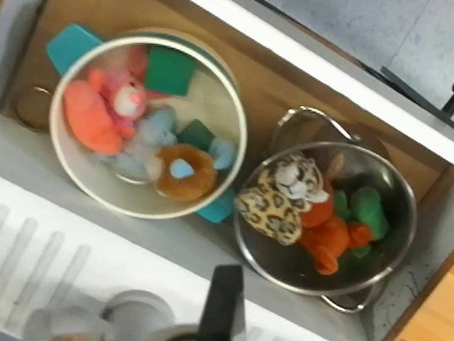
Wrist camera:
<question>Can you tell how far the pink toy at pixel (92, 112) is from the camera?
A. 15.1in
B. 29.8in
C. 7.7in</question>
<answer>A</answer>
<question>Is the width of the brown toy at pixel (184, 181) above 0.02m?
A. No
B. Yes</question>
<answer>B</answer>
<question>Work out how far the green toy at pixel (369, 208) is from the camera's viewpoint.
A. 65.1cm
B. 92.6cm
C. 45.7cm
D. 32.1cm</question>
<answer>C</answer>
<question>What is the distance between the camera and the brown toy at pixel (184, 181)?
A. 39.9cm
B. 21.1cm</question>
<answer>A</answer>
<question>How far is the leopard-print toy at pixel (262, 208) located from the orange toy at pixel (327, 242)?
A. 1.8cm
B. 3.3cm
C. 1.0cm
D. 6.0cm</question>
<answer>D</answer>
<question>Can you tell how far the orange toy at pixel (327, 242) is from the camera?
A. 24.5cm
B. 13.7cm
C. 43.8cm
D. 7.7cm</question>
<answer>C</answer>
